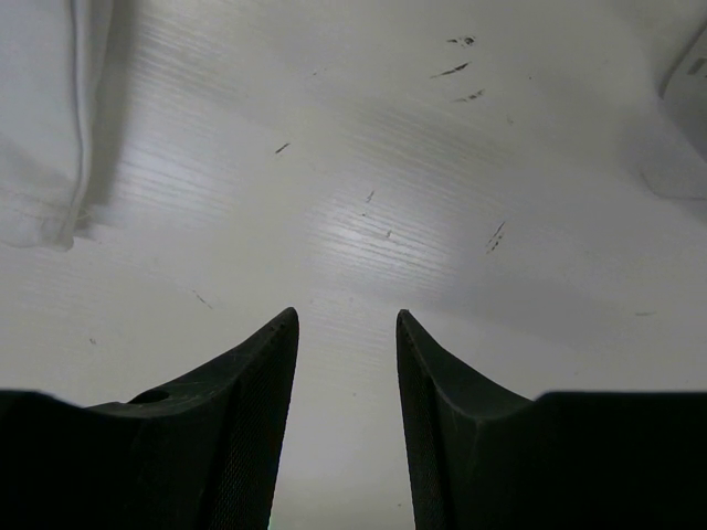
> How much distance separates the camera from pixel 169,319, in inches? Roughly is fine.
9 inches
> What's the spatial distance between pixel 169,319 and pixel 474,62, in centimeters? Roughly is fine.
20 centimeters
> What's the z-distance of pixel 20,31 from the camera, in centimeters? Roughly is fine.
16 centimeters
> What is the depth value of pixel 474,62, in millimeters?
178 millimeters
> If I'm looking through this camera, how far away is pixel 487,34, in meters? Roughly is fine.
0.17 meters
